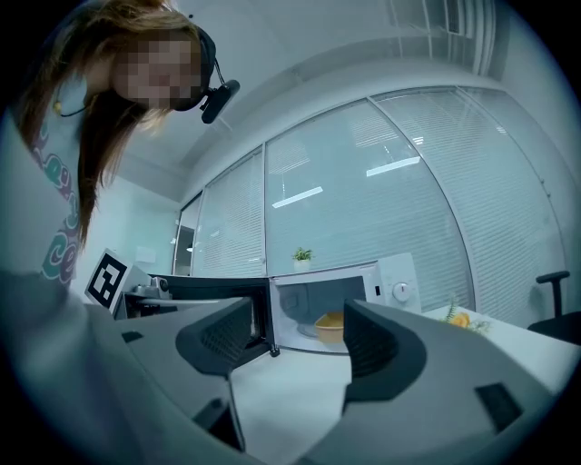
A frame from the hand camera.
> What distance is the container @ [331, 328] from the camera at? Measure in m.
roughly 0.288 meters
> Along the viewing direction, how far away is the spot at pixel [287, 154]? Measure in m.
roughly 1.038 meters
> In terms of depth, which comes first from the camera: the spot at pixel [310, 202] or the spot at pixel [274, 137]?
the spot at pixel [310, 202]
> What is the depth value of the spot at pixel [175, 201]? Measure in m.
roughly 2.039 meters
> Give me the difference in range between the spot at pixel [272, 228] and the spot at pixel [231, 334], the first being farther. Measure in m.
roughly 0.828 meters
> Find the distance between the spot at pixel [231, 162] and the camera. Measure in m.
roughly 1.453 meters
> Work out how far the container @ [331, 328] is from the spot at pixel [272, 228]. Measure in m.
roughly 0.700 meters
